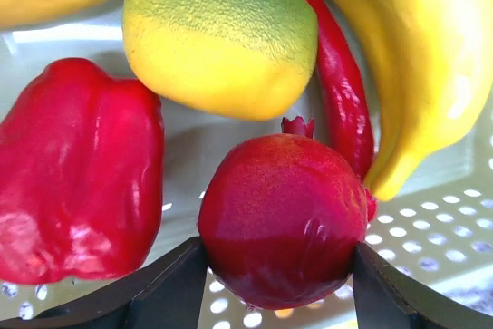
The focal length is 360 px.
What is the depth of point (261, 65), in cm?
11.8
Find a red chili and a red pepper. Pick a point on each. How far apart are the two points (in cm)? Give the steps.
Red chili: at (337, 68), depth ≈ 16.9 cm
Red pepper: at (82, 131), depth ≈ 12.9 cm
Offset in the image plane ≈ 10.6 cm
Depth offset = 16.9 − 12.9 = 4.0 cm
Distance = √(offset in the image plane² + depth offset²) = √(10.6² + 4.0²) = 11.3 cm
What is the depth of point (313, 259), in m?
0.12
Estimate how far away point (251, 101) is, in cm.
12.6
